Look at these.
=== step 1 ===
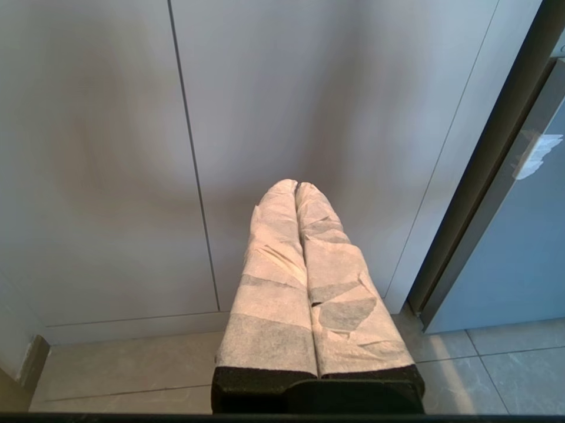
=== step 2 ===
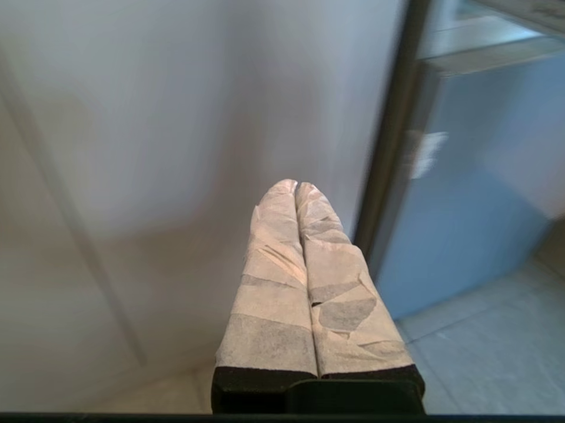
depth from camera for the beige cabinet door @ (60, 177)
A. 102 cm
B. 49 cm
B.
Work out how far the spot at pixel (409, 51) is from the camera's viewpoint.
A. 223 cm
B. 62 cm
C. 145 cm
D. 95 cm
B.
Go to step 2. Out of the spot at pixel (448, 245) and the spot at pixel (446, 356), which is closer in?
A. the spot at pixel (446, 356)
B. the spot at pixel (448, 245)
B.
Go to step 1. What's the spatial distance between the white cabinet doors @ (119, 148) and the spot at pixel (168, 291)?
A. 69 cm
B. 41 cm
B.
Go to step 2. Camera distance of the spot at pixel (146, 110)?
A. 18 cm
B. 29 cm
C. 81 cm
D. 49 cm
D.
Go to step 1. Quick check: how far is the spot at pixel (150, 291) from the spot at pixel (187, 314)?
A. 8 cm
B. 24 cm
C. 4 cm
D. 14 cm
D.
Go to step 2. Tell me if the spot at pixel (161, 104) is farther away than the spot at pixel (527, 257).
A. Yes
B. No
B.
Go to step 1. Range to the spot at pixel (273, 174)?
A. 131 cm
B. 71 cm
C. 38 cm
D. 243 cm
B.
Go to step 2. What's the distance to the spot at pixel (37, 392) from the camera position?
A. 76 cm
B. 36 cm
A.
